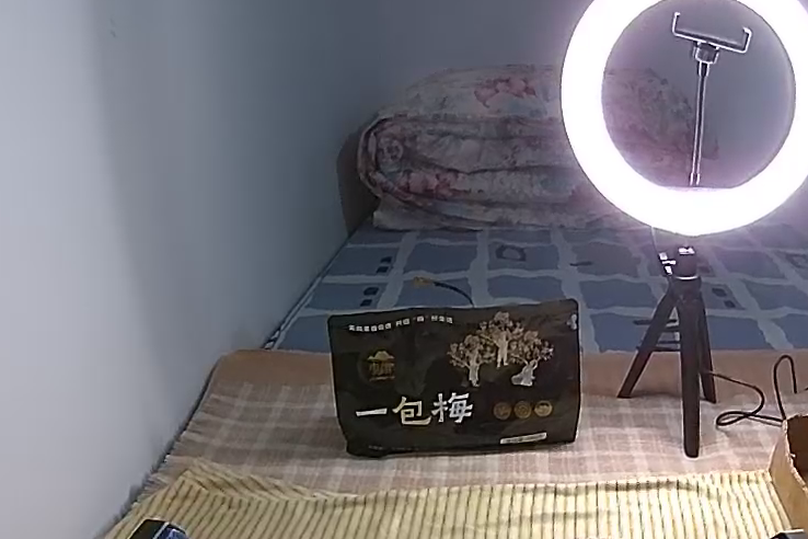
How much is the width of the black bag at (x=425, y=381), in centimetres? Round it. about 14 cm
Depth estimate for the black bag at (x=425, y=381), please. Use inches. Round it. about 25 in
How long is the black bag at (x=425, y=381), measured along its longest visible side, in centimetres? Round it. about 24 cm
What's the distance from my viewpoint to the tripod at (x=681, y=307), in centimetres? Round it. about 65 cm
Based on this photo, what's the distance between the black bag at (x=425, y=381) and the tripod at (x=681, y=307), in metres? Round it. about 0.26 m
